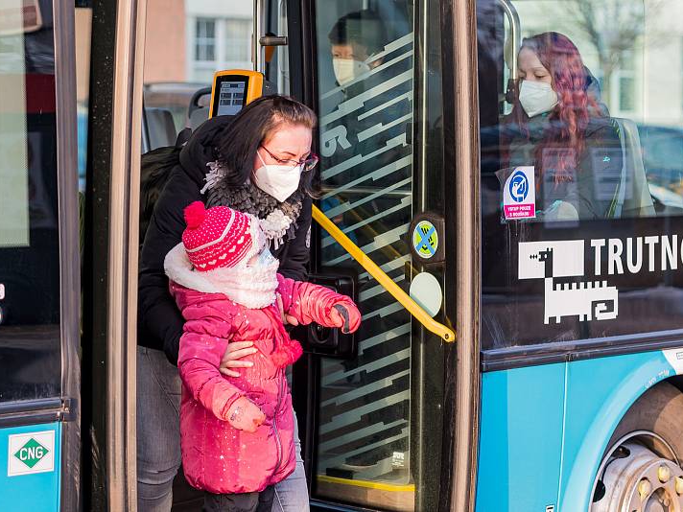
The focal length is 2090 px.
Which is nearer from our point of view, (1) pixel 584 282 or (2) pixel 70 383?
(2) pixel 70 383

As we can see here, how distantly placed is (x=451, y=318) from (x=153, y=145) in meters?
7.55

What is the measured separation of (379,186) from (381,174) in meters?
0.04

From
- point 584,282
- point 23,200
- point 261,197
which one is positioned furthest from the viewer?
point 584,282

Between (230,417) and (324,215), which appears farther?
(324,215)

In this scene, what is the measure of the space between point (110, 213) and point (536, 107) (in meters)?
2.33

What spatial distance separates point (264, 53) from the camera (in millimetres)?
8788

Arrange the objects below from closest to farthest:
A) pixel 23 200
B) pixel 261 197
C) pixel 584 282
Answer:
pixel 23 200 → pixel 261 197 → pixel 584 282

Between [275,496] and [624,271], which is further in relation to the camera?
[624,271]

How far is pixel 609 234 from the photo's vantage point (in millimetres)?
7549

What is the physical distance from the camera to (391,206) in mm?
7163

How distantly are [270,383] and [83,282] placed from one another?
78 centimetres

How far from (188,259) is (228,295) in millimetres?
188

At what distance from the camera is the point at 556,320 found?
7.22 metres

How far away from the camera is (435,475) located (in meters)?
6.84

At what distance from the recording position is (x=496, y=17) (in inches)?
272

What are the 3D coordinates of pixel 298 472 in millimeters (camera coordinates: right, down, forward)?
(-131, 664, 6414)

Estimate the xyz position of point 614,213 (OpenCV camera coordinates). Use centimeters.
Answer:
(99, -16, 760)

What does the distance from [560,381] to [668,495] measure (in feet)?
3.68

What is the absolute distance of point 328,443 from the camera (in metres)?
7.62

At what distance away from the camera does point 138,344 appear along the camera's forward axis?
6386 mm

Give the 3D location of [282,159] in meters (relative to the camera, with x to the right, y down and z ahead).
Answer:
(-0.17, -0.28, 6.11)

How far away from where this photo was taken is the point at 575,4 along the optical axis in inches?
292
